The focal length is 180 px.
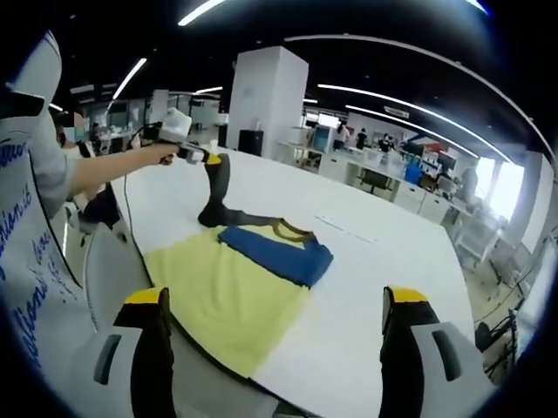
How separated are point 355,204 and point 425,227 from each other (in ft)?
1.489

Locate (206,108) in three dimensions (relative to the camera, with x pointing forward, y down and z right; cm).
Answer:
(543.1, -355.6, -241.7)

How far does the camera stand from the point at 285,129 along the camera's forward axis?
320.4 cm

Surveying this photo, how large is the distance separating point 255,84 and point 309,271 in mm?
3345

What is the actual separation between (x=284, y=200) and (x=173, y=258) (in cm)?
53.0

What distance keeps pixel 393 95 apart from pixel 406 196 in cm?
357.2

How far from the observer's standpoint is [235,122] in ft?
10.599

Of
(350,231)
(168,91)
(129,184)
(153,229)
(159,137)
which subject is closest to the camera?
(159,137)

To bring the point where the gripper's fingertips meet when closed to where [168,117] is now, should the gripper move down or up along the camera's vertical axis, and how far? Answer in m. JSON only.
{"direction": "up", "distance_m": 0.264}

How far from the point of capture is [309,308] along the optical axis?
344 millimetres

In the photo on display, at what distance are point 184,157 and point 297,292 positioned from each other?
0.409m

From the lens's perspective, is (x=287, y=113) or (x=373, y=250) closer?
(x=373, y=250)

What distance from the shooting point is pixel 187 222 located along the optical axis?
555mm

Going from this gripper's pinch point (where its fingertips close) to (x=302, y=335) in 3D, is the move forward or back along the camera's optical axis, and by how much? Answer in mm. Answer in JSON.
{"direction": "forward", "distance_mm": 156}

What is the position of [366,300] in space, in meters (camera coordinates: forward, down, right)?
(0.366, 0.219, 0.219)

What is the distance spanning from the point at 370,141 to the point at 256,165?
5664 millimetres

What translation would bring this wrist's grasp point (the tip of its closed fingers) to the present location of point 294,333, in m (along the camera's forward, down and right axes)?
(0.161, 0.175, 0.024)

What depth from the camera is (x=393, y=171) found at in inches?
83.40

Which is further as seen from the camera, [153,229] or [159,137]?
[153,229]

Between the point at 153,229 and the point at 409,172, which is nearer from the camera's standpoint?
the point at 153,229

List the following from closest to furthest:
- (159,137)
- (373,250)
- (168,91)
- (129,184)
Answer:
(159,137), (373,250), (129,184), (168,91)

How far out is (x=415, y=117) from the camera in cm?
416.1

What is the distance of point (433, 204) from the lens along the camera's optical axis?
172.7 centimetres

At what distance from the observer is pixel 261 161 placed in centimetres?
142.3

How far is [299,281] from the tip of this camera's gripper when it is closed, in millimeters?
294

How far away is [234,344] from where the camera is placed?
0.249 m

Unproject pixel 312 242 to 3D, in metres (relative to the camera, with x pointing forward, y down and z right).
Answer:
(0.545, 0.099, 0.112)
